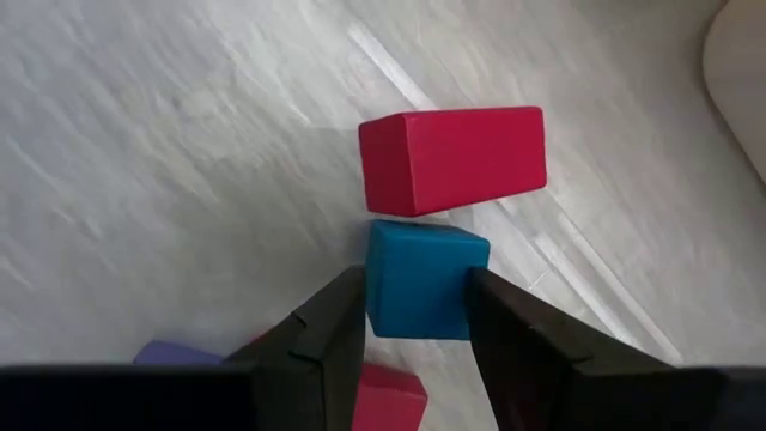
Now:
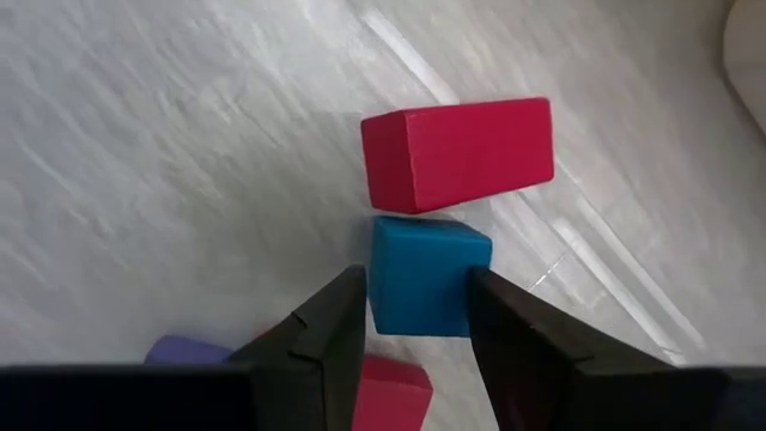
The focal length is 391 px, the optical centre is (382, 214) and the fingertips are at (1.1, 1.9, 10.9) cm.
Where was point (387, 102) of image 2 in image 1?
[384, 109]
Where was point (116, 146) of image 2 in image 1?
[109, 145]
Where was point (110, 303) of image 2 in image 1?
[95, 307]
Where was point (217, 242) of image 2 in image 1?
[209, 246]
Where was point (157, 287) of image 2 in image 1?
[145, 291]
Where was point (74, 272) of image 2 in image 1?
[58, 274]
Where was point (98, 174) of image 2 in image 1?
[89, 173]
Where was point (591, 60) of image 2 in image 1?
[581, 72]
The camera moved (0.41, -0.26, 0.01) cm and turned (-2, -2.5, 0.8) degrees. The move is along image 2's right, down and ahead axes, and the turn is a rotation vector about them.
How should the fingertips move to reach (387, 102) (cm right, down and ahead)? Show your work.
Match in image 1: (384, 109)
Lens distortion: small
With the camera's turn undone = (384, 109) rotated by (2, 2.5, -0.8) degrees = (400, 94)
Disparity in x = 400 - 387 = 13 px
Pixels from centre = 400 - 382 = 18 px
Depth = (focal length × move right - pixels from centre × move ahead) / disparity = (391 × 0.41 - 18 × 0.01) / 13 = (160.31 - 0.18) / 13 = 160.13 / 13 = 12.3 cm
Right of the camera = (x - centre x) × depth / focal length = (387 - 382) × 12.3 / 391 = 0.2 cm
Down from the camera = (y - centre y) × depth / focal length = (102 - 214) × 12.3 / 391 = -3.5 cm
Offset = (right, down, depth) - fingertips = (0.2, -3.5, 12.3) - (1.1, 1.9, 10.9) = (-0.9, -5.4, 1.4) cm
Between the fingers? no
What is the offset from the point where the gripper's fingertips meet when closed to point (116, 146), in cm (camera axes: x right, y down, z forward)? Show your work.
Match in image 1: (109, 145)
Lens distortion: small
With the camera's turn undone = (109, 145) rotated by (2, 2.5, -0.8) degrees = (131, 137)
Disparity in x = 131 - 116 = 15 px
Pixels from centre = 131 - 382 = -251 px
Depth = (focal length × move right - pixels from centre × move ahead) / disparity = (391 × 0.41 - (-251) × 0.01) / 15 = (160.31 - (-2.51)) / 15 = 162.82 / 15 = 10.9 cm
Right of the camera = (x - centre x) × depth / focal length = (116 - 382) × 10.9 / 391 = -7.4 cm
Down from the camera = (y - centre y) × depth / focal length = (146 - 214) × 10.9 / 391 = -1.9 cm
Offset = (right, down, depth) - fingertips = (-7.4, -1.9, 10.9) - (1.1, 1.9, 10.9) = (-8.5, -3.8, 0.0) cm
Between the fingers? no
